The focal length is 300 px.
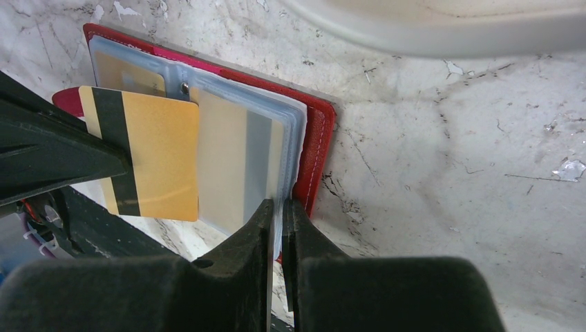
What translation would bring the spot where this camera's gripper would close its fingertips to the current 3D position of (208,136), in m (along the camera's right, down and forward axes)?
(-0.037, -0.034, 0.002)

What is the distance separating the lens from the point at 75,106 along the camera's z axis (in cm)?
18.9

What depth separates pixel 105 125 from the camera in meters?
0.147

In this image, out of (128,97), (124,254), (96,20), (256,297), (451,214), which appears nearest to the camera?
(256,297)

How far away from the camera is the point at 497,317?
0.100ft

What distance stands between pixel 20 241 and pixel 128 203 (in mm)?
453

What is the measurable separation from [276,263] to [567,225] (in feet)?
0.454

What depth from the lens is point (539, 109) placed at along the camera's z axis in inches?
3.62

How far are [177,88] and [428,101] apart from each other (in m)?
0.117

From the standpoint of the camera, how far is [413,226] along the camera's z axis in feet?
0.425

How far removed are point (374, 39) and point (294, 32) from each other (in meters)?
0.033

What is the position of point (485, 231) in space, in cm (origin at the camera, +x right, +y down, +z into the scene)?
(7.4, 2.5, 11.5)

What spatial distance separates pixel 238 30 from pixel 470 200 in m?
0.119

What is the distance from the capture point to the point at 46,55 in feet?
0.704

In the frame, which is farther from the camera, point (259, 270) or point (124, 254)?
point (124, 254)

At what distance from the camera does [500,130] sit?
3.91 inches

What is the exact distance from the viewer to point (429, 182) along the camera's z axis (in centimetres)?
11.8

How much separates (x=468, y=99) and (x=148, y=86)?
0.492 feet

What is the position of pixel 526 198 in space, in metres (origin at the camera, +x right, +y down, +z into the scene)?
(0.081, 0.011, 0.104)

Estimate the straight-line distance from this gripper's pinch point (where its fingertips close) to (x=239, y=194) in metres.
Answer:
0.025

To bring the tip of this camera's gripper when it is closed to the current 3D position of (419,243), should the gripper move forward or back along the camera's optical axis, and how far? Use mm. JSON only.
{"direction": "back", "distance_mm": 18}

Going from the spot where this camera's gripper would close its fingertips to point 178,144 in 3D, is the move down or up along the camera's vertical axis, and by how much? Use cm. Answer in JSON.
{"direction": "up", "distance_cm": 3.1}

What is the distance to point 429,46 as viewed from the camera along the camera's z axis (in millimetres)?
99

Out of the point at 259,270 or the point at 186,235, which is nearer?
the point at 259,270

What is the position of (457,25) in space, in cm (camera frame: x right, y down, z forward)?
(5.1, -4.5, 9.3)

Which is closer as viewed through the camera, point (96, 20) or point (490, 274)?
point (490, 274)

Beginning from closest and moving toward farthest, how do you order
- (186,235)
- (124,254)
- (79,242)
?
(186,235)
(124,254)
(79,242)
